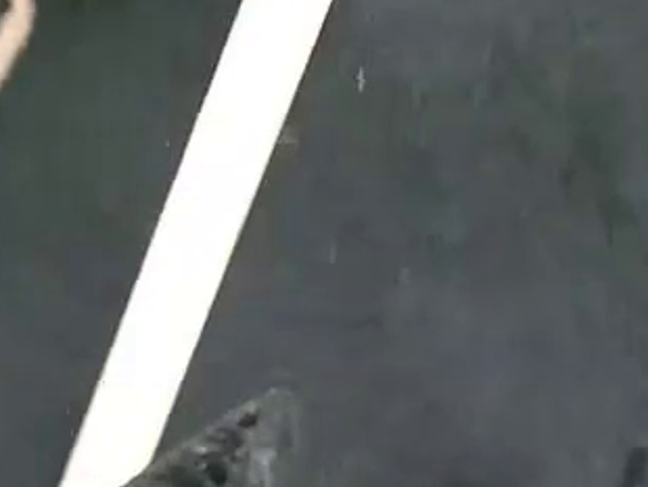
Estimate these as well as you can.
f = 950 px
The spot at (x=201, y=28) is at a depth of 14.3 centimeters.
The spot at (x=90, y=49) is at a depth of 14.4 centimeters.
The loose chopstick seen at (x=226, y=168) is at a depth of 14.8 centimeters.
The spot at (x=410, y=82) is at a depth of 14.5 centimeters.
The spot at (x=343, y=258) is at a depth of 15.2 centimeters.
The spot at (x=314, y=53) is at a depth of 14.4 centimeters.
